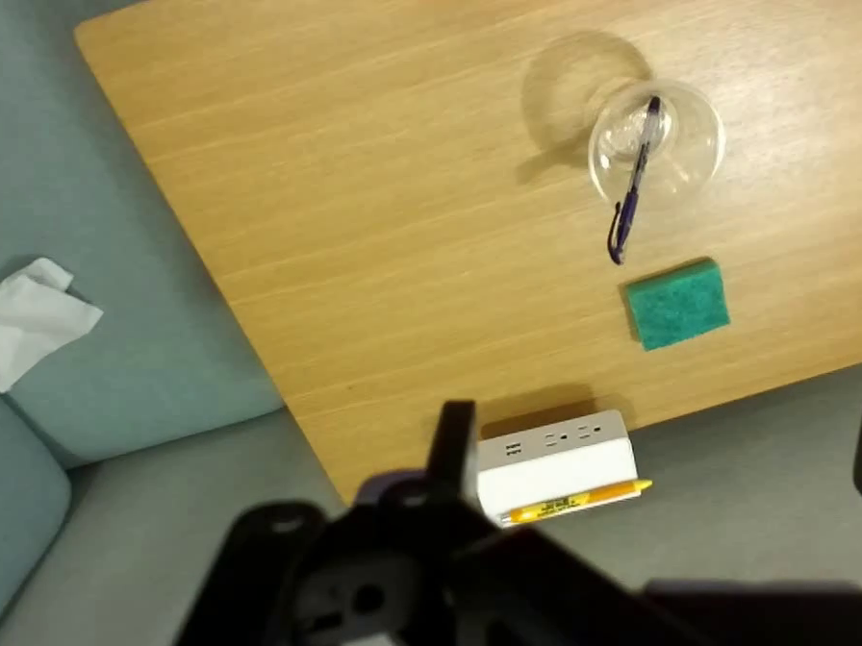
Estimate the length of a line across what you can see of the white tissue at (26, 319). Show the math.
True size ≈ 9.6 cm
Edge pixels: (0, 283), (50, 352)
Size in pixels = √((50 - 0)² + (352 - 283)²) = 85 px
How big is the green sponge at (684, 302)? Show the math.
True size ≈ 8.1 cm
Edge pixels: (634, 319), (722, 290)
Size in pixels = √((722 - 634)² + (319 - 290)²) = 93 px
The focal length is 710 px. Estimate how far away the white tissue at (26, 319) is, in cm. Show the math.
Depth = focal length × true size / size in pixels = 710 × 9.6 / 85 = 80.2 cm
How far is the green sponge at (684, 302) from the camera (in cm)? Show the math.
Depth = focal length × true size / size in pixels = 710 × 8.1 / 93 = 61.8 cm
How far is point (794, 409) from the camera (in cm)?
74.9
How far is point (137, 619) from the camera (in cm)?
75.1
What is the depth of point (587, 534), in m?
0.69
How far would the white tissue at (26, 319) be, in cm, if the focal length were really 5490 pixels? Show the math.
Depth = focal length × true size / size in pixels = 5490 × 9.6 / 85 = 620.0 cm
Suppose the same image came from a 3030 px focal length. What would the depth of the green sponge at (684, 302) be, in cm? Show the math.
Depth = focal length × true size / size in pixels = 3030 × 8.1 / 93 = 263.9 cm
